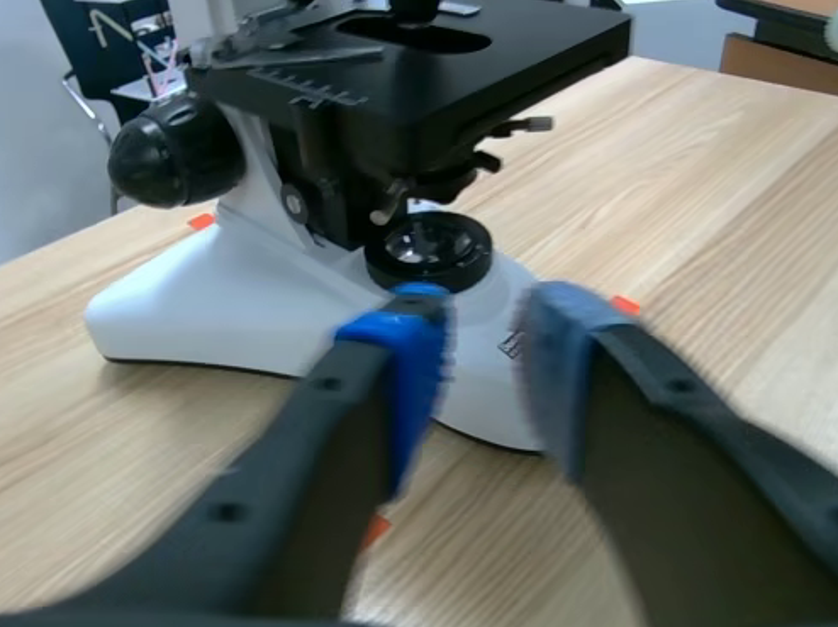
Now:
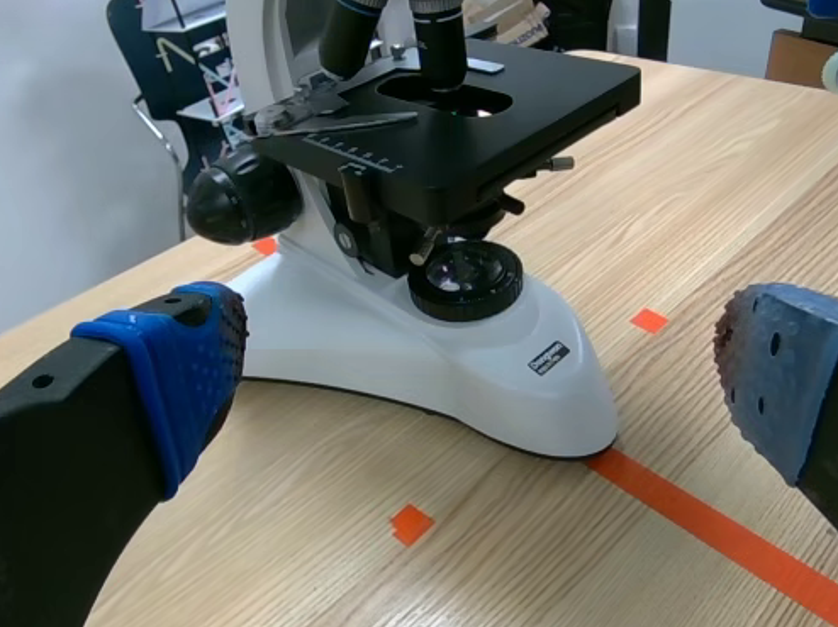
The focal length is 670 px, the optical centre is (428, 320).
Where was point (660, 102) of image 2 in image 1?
[623, 91]
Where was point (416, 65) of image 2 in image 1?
[380, 3]
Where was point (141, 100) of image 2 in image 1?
[72, 77]
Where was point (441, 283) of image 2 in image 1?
[402, 255]
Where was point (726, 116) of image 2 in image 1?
[690, 107]
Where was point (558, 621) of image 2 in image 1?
out of view
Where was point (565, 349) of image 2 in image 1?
hidden
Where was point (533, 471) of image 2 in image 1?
[501, 467]
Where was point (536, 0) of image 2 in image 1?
hidden
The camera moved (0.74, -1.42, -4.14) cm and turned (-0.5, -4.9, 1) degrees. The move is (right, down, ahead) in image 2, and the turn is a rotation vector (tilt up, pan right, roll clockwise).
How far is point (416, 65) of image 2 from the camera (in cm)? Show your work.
Match in image 1: (380, 3)
Lens distortion: small
Without the rotation = (380, 3) rotated by (0.5, 4.9, -1) degrees = (432, -3)
Disparity in y = -3 - 65 = -68 px
Pixels from centre = -3 - 320 = -323 px
Depth = (focal length * move down - pixels from centre * move ahead) / disparity = (670 * (-1.42) - (-323) * (-4.14)) / (-68) = (-951.4 - 1337.22) / (-68) = -2288.62 / (-68) = 33.7 cm
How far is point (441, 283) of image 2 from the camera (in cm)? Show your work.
Match in image 1: (402, 255)
Lens distortion: small
Without the rotation = (402, 255) rotated by (0.5, 4.9, -1) degrees = (458, 249)
Disparity in y = 249 - 283 = -34 px
Pixels from centre = 249 - 320 = -71 px
Depth = (focal length * move down - pixels from centre * move ahead) / disparity = (670 * (-1.42) - (-71) * (-4.14)) / (-34) = (-951.4 - 293.94) / (-34) = -1245.34 / (-34) = 36.6 cm
